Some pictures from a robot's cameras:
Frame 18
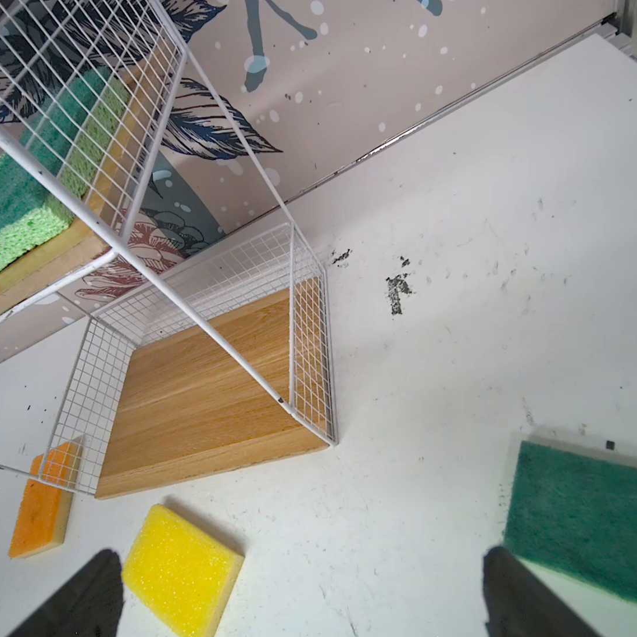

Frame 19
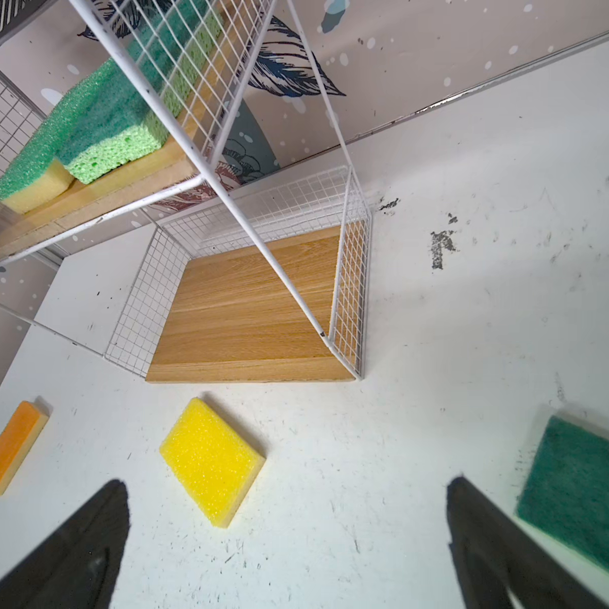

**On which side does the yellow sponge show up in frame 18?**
left

